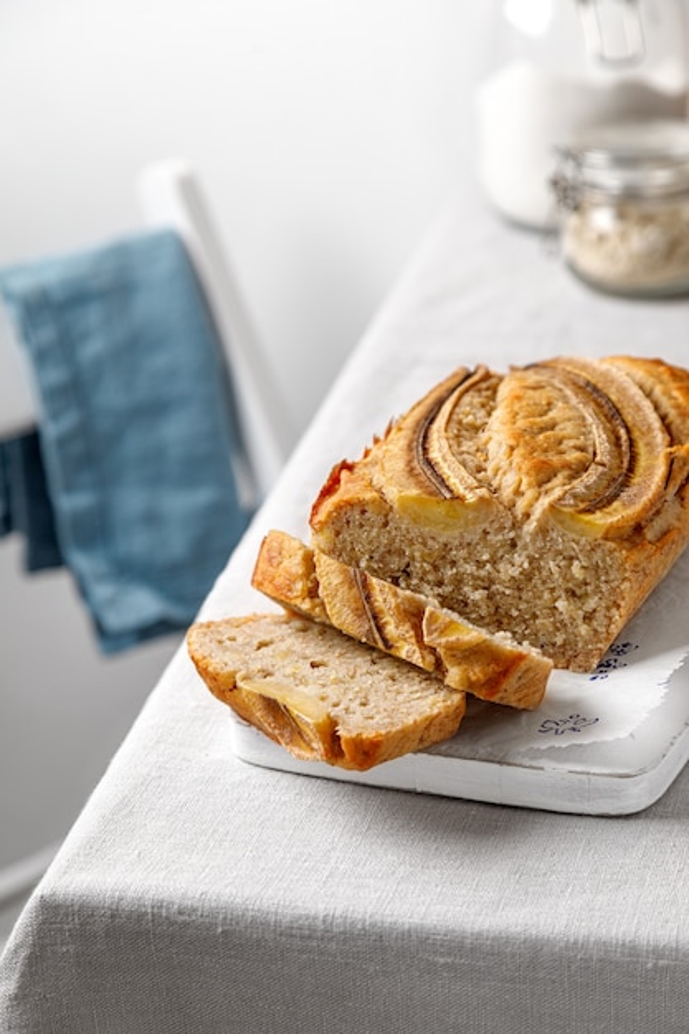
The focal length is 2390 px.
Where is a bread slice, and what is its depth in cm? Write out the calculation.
Location: (399, 623)
Endpoints: (260, 557), (544, 692)
Size in the image = √((544 − 260)² + (692 − 557)²) = 314 px
True size ≈ 11.0 cm
Distance = focal length × true size ÷ size in the image = 2390 × 11.0 ÷ 314 = 83.7 cm
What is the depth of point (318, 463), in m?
1.08
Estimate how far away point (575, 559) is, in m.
0.87
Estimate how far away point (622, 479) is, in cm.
89.4
